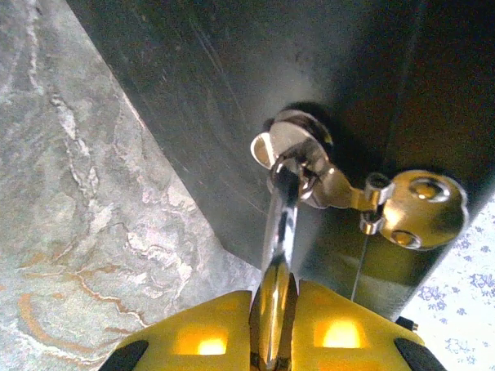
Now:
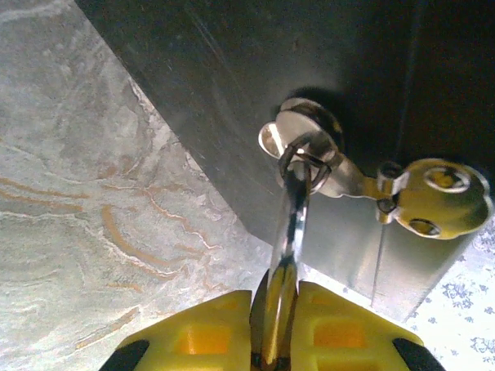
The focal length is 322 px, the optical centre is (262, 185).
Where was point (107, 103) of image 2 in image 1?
[41, 190]
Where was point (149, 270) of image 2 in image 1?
[70, 358]
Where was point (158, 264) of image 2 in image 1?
[82, 351]
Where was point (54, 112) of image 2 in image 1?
out of view
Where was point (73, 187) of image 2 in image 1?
out of view
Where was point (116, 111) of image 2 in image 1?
[51, 198]
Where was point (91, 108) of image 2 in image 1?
[22, 196]
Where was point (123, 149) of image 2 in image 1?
[55, 234]
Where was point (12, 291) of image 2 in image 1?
out of view
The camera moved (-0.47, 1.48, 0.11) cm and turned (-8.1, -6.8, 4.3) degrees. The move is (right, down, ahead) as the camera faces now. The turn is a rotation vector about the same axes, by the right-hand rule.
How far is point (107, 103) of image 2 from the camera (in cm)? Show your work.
Match in image 1: (41, 190)
Lens distortion: small
Without the rotation = (41, 190) rotated by (8.1, 6.8, -4.3) degrees = (92, 160)
Parallax in y = 160 − 103 = 57 px
Pixels from centre = 160 − 185 = -25 px
Depth = (focal length × move down − pixels from centre × move ahead) / parallax = (322 × 1.48 − (-25) × 0.11) / 57 = (476.56 − (-2.75)) / 57 = 479.31 / 57 = 8.4 cm
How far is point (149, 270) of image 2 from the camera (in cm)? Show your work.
Match in image 1: (70, 358)
Lens distortion: small
Without the rotation = (70, 358) rotated by (8.1, 6.8, -4.3) degrees = (138, 306)
Parallax in y = 306 − 270 = 36 px
Pixels from centre = 306 − 185 = 121 px
Depth = (focal length × move down − pixels from centre × move ahead) / parallax = (322 × 1.48 − 121 × 0.11) / 36 = (476.56 − 13.31) / 36 = 463.25 / 36 = 12.9 cm
